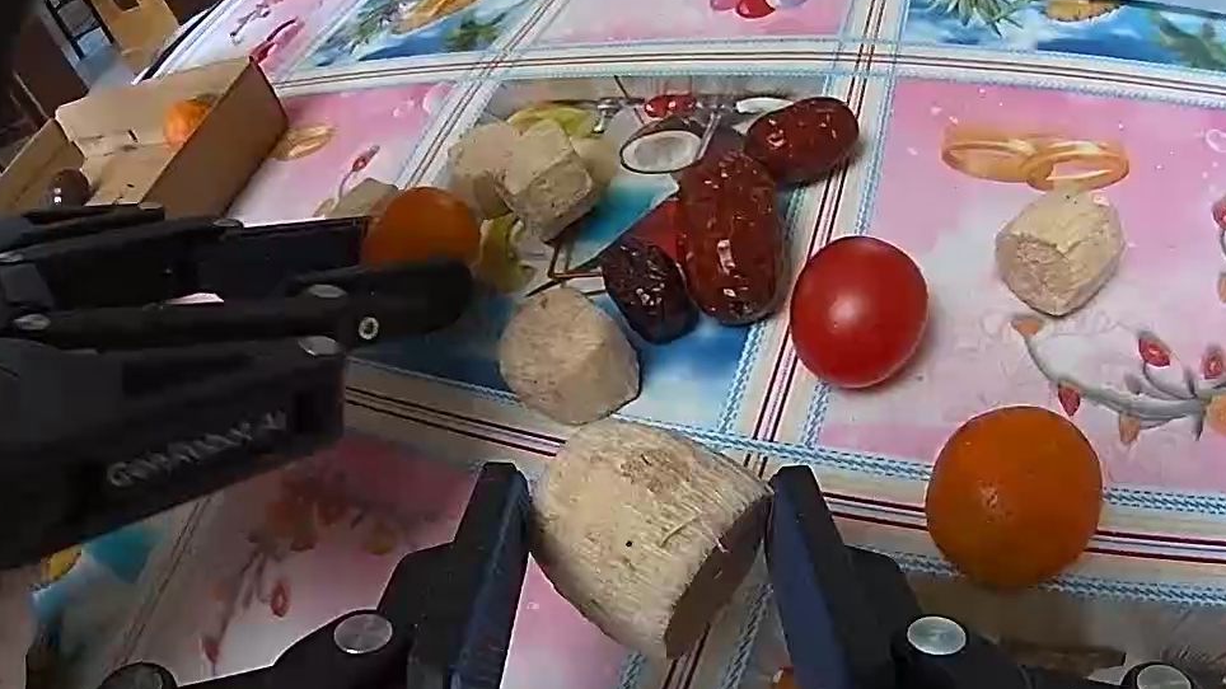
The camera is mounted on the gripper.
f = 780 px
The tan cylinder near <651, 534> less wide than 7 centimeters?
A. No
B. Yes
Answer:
B
